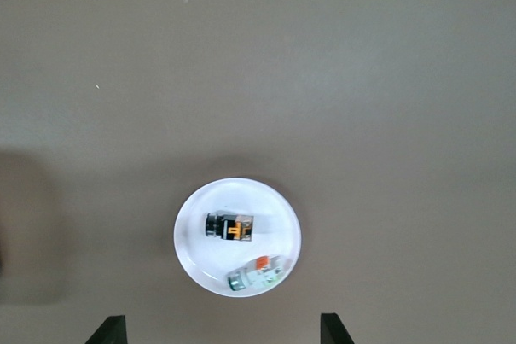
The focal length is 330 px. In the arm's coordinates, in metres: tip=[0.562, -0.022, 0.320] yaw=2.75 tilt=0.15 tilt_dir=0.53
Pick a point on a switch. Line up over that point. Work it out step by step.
Switch: pixel (230, 227)
Spot straight below the gripper: (255, 190)
Error right in the image ≈ -0.032 m
Error up in the image ≈ -0.047 m
Image right, in the arm's axes = (cos(yaw), sin(yaw)) = (cos(2.75), sin(2.75)) = (-0.924, 0.382)
Image up, in the arm's axes = (-sin(yaw), cos(yaw)) = (-0.382, -0.924)
Move = error right · image right + error up · image up = -0.032 · (-0.924, 0.382) + (-0.047) · (-0.382, -0.924) = (0.048, 0.031) m
New position = tip + move = (0.562, -0.022) + (0.048, 0.031) = (0.610, 0.009) m
Distance to move = √(0.048² + 0.031²) = 0.057 m
Lined up before the move (within 0.02 m)? 0.057 ≥ 0.02, so no
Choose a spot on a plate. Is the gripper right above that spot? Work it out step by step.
Plate: pixel (194, 251)
Spot straight below the gripper: (255, 190)
Error right in the image ≈ -0.093 m
Error up in the image ≈ -0.095 m
Image right, in the arm's axes = (cos(yaw), sin(yaw)) = (cos(2.75), sin(2.75)) = (-0.924, 0.382)
Image up, in the arm's axes = (-sin(yaw), cos(yaw)) = (-0.382, -0.924)
Move = error right · image right + error up · image up = -0.093 · (-0.924, 0.382) + (-0.095) · (-0.382, -0.924) = (0.122, 0.052) m
New position = tip + move = (0.562, -0.022) + (0.122, 0.052) = (0.684, 0.030) m
Distance to move = √(0.122² + 0.052²) = 0.133 m
Lined up (within 0.02 m)? 0.133 ≥ 0.02, so no
